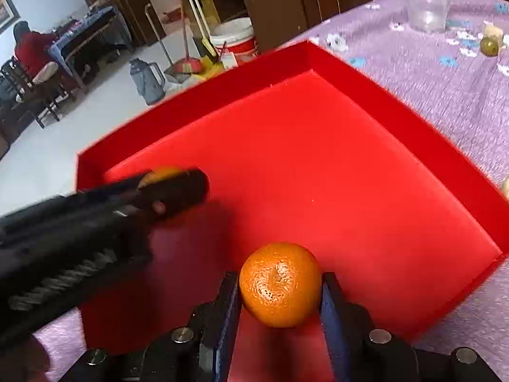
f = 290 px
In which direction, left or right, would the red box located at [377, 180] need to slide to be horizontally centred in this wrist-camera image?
left

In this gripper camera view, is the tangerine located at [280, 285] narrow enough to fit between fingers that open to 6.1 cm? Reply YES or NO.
YES

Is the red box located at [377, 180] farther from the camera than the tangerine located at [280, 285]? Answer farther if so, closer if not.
farther

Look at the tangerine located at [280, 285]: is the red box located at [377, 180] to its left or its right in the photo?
right

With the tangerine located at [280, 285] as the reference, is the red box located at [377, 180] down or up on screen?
up

